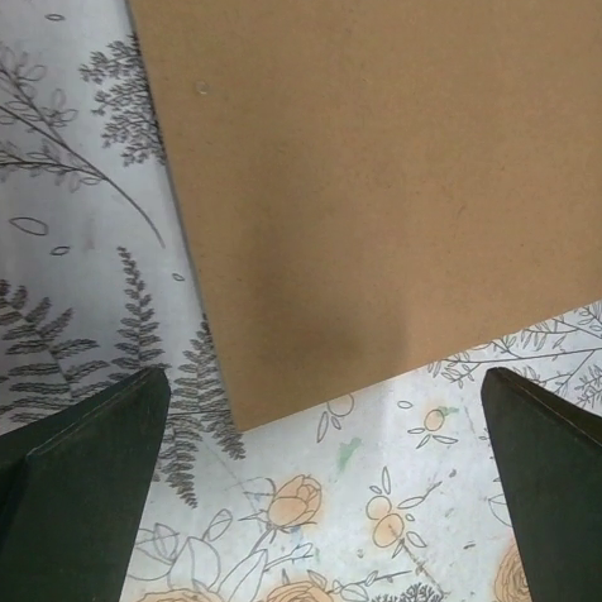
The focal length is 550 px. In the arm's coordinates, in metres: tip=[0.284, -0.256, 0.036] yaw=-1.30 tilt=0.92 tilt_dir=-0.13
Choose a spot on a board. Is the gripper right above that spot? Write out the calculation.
Board: at (454, 186)
Where the gripper would land: (297, 363)
Gap right in the picture ~ 0.061 m
Gap up in the picture ~ 0.059 m
Picture right, in the arm's axes = (cos(yaw), sin(yaw)) = (cos(-1.30), sin(-1.30)) = (0.267, -0.964)
Picture up, in the arm's axes = (-sin(yaw), cos(yaw)) = (0.964, 0.267)
Move = gap right * picture right + gap up * picture up = 0.061 * (0.267, -0.964) + 0.059 * (0.964, 0.267) = (0.073, -0.043) m
New position = tip + move = (0.284, -0.256) + (0.073, -0.043) = (0.357, -0.299) m
Distance to move = sqrt(0.073**2 + (-0.043)**2) = 0.085 m
Lined up (within 0.02 m)? 0.085 >= 0.02, so no
